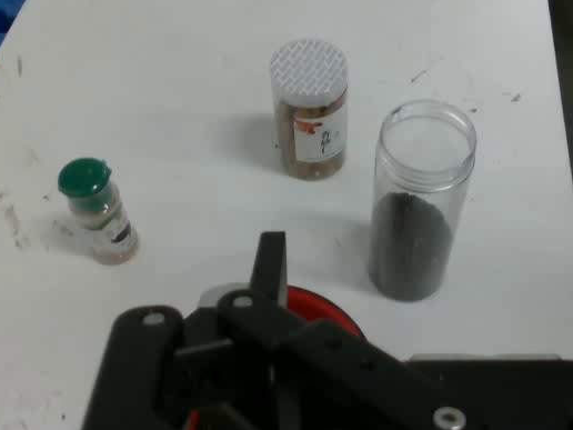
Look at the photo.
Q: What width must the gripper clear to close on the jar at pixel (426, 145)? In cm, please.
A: ~6.1 centimeters.
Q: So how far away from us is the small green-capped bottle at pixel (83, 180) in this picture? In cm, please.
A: ~50.1 centimeters.
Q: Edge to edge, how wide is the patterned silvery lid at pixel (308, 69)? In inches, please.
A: ~2.4 inches.
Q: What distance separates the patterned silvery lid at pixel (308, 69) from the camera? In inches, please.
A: ~21.3 inches.
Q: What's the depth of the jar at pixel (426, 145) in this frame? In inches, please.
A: ~17.0 inches.
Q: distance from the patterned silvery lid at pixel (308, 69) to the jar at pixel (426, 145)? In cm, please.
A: ~14.9 centimeters.
